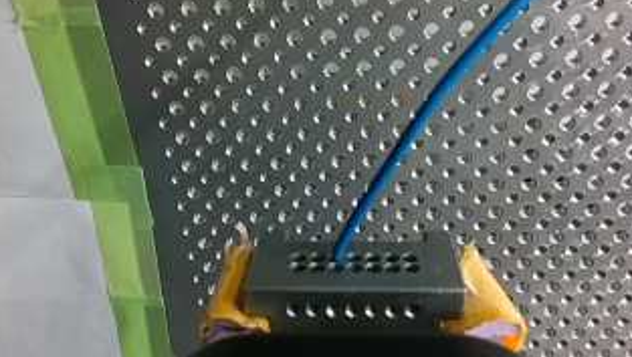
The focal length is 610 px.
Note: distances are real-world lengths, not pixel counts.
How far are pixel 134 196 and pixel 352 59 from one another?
0.584ft

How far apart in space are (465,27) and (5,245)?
35.8cm

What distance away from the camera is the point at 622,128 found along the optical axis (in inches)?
14.10

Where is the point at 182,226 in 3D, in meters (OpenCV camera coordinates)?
(-0.092, 0.034, 0.427)

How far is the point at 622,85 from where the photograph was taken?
0.347 m

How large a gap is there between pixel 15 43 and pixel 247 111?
0.480ft

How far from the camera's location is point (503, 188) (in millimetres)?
385

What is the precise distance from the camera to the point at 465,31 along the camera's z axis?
347 millimetres

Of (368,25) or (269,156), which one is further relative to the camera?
(269,156)

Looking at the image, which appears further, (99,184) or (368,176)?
(99,184)

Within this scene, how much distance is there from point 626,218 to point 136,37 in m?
0.327

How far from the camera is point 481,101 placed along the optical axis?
36.2 cm

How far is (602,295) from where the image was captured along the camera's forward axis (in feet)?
1.351

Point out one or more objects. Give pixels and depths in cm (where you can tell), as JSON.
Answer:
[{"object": "cable", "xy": [441, 95]}, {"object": "table", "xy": [622, 174], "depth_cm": 37.1}, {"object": "connector", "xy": [356, 273]}]

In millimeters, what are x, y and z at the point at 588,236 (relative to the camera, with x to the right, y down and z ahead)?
(181, 39, 396)

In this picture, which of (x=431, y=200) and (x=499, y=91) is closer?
(x=499, y=91)

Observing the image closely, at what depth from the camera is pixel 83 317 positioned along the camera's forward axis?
1.569 ft

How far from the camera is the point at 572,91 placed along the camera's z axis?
1.165ft
